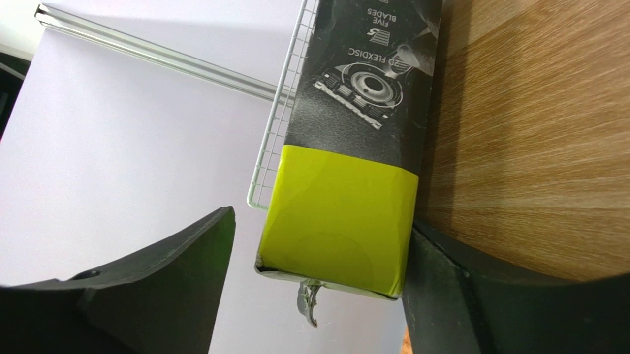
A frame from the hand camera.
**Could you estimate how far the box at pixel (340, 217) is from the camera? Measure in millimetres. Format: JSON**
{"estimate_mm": 110}

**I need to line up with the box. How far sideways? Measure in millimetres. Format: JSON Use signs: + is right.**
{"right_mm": 11}

